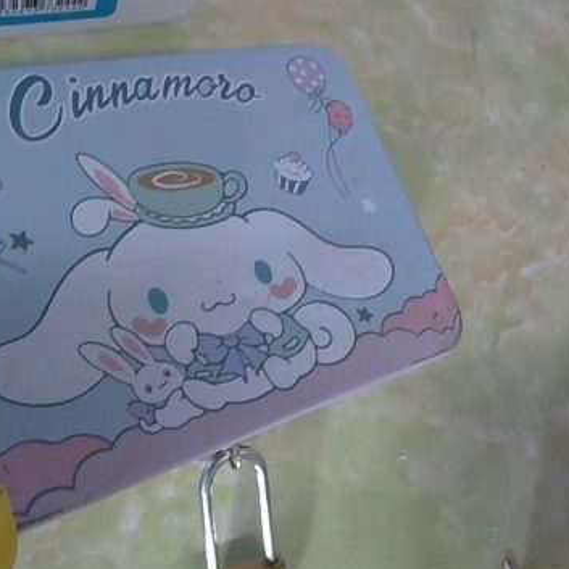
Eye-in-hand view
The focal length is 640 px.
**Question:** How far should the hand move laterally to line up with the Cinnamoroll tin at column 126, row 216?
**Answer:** 6.1 cm to the left.

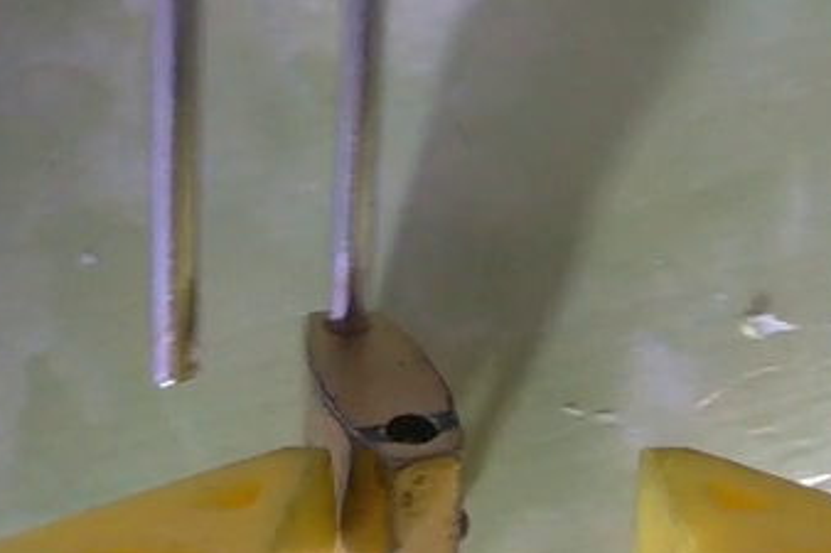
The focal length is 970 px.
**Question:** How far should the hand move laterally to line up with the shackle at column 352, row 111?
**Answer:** 1.7 cm to the left.

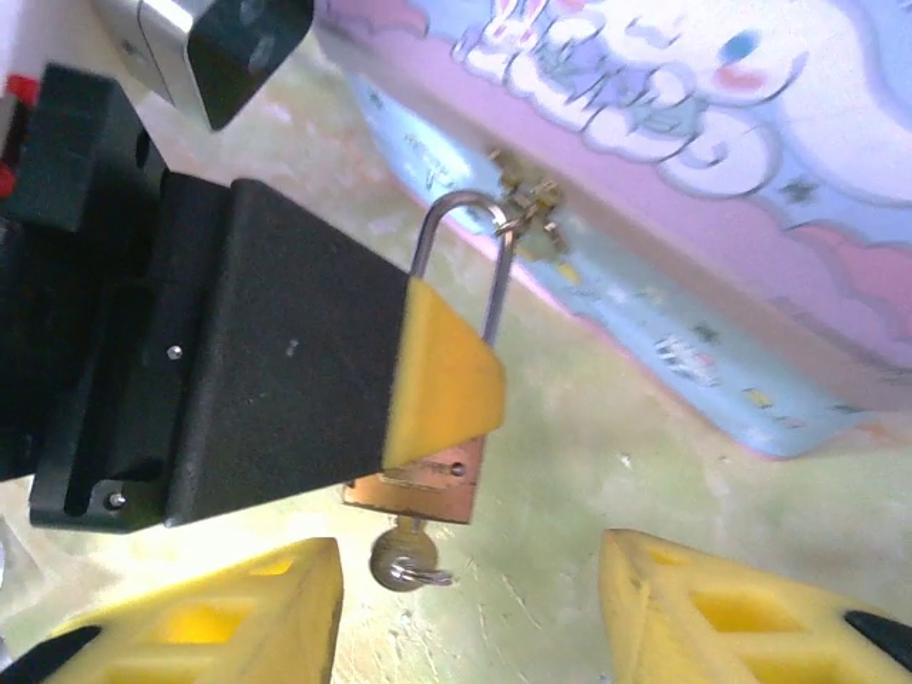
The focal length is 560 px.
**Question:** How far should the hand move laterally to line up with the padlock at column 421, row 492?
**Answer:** 1.0 cm to the left.

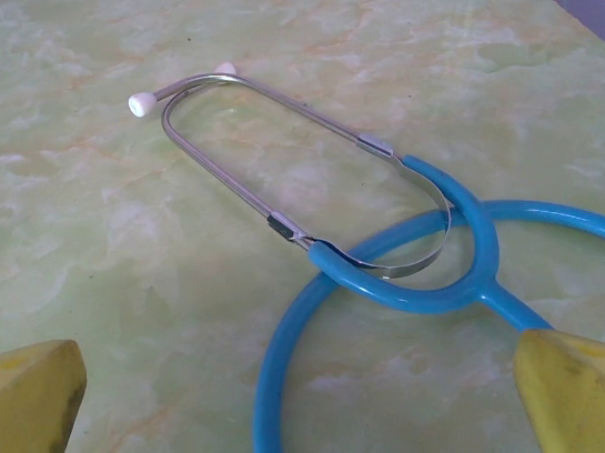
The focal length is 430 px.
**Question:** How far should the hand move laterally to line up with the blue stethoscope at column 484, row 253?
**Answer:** 6.9 cm to the right.

